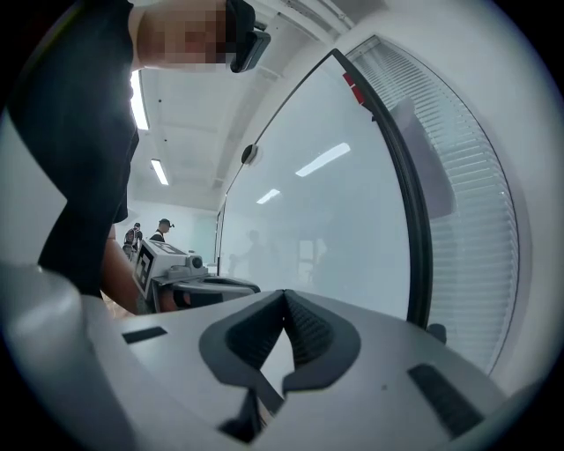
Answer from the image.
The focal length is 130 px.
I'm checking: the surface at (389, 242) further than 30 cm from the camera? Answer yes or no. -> No
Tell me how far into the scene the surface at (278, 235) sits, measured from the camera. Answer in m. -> 0.325 m
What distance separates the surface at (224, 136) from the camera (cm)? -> 251.2 cm
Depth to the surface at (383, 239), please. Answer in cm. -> 13.0 cm
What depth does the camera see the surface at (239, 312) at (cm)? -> 6.6 cm
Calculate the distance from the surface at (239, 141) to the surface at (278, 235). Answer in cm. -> 337.9 cm
